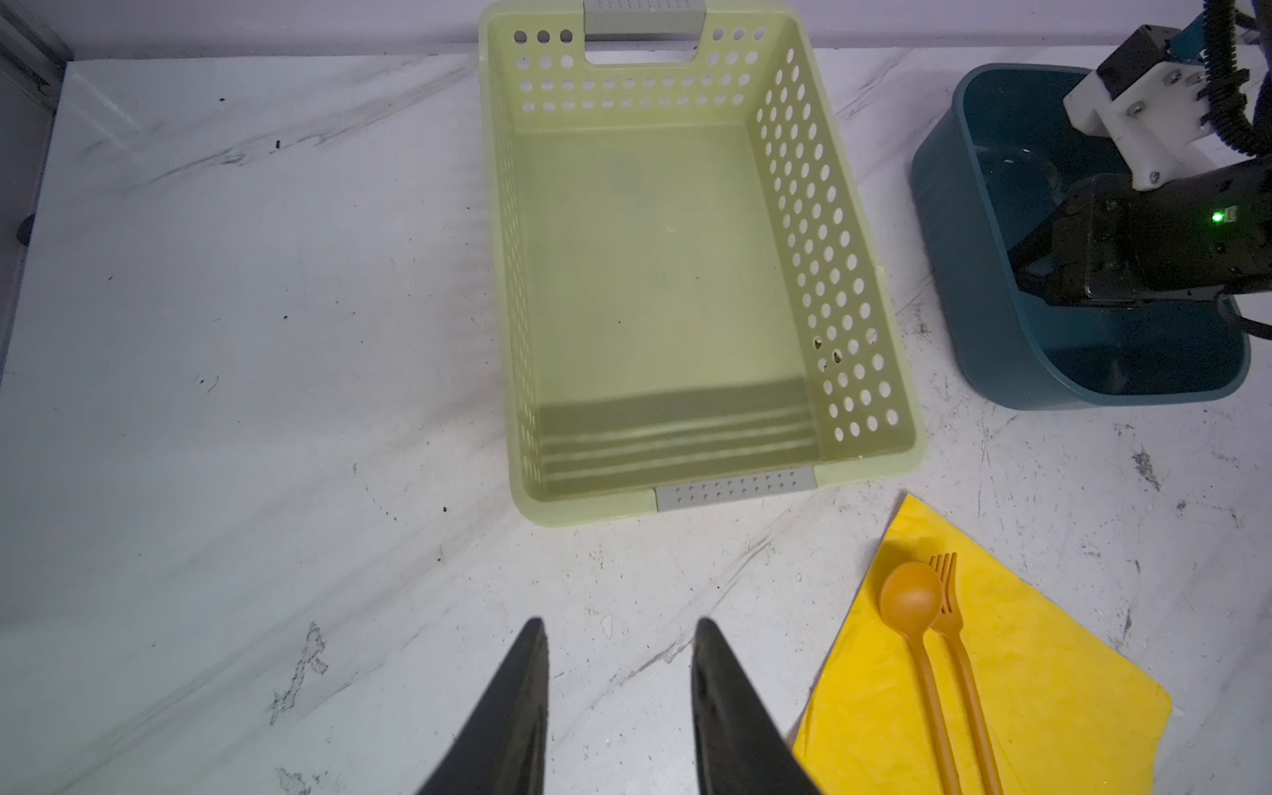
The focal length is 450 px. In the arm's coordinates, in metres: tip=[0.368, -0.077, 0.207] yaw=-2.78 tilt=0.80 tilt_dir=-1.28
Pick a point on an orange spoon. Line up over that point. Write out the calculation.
Orange spoon: pixel (911, 613)
Going straight down, the gripper lands at: (597, 590)
Offset right in the image ≈ 0.194 m
Offset up in the image ≈ -0.013 m
Image right, in the arm's axes = (cos(yaw), sin(yaw)) = (cos(-2.78), sin(-2.78)) = (-0.935, -0.354)
Image up, in the arm's axes = (-sin(yaw), cos(yaw)) = (0.354, -0.935)
Move = offset right · image right + offset up · image up = 0.194 · (-0.935, -0.354) + (-0.013) · (0.354, -0.935) = (-0.186, -0.057) m
Goal = tip + move = (0.368, -0.077) + (-0.186, -0.057) = (0.182, -0.134) m
Length of the move = √((-0.186)² + (-0.057)²) = 0.195 m
Lined up already (within 0.02 m)? 0.195 ≥ 0.02, so no
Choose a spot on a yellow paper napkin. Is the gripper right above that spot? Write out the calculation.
Yellow paper napkin: pixel (1019, 688)
Going straight down, the gripper lands at: (597, 590)
Offset right in the image ≈ 0.264 m
Offset up in the image ≈ -0.055 m
Image right, in the arm's axes = (cos(yaw), sin(yaw)) = (cos(-2.78), sin(-2.78)) = (-0.935, -0.354)
Image up, in the arm's axes = (-sin(yaw), cos(yaw)) = (0.354, -0.935)
Move = offset right · image right + offset up · image up = 0.264 · (-0.935, -0.354) + (-0.055) · (0.354, -0.935) = (-0.266, -0.042) m
Goal = tip + move = (0.368, -0.077) + (-0.266, -0.042) = (0.102, -0.119) m
Length of the move = √((-0.266)² + (-0.042)²) = 0.269 m
Lined up (within 0.02 m)? 0.269 ≥ 0.02, so no
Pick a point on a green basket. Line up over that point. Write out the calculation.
Green basket: pixel (688, 275)
Going straight down, the gripper lands at: (597, 590)
Offset right in the image ≈ 0.063 m
Offset up in the image ≈ 0.200 m
Image right, in the arm's axes = (cos(yaw), sin(yaw)) = (cos(-2.78), sin(-2.78)) = (-0.935, -0.354)
Image up, in the arm's axes = (-sin(yaw), cos(yaw)) = (0.354, -0.935)
Move = offset right · image right + offset up · image up = 0.063 · (-0.935, -0.354) + 0.200 · (0.354, -0.935) = (0.012, -0.209) m
Goal = tip + move = (0.368, -0.077) + (0.012, -0.209) = (0.380, -0.286) m
Length of the move = √(0.012² + (-0.209)²) = 0.209 m
Lined up already (within 0.02 m)? 0.209 ≥ 0.02, so no
